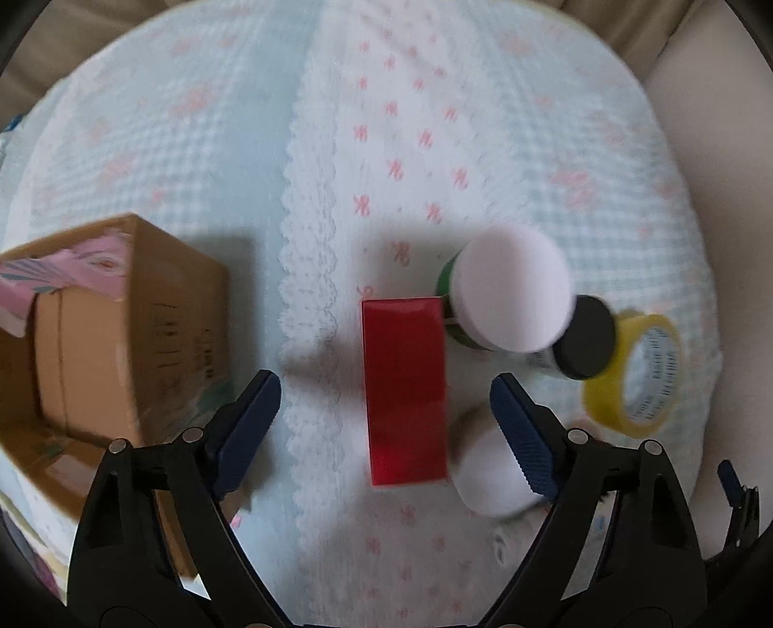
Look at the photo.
Tell me how far it is between the white lid near (512, 290) and the black-lidded jar near (582, 338).
A) 0.7 inches
B) 2.2 inches
C) 3.7 inches
D) 1.3 inches
B
For the black-lidded jar and the red rectangular box, whose distance to the camera is larger?
A) the red rectangular box
B) the black-lidded jar
B
To pick up the red rectangular box, how wide is it across?
A) 0.6 inches
B) 1.2 inches
C) 2.3 inches
B
Give me the depth of the white lid.
A) 12.5 inches
B) 7.7 inches
C) 3.0 inches
D) 4.8 inches
D
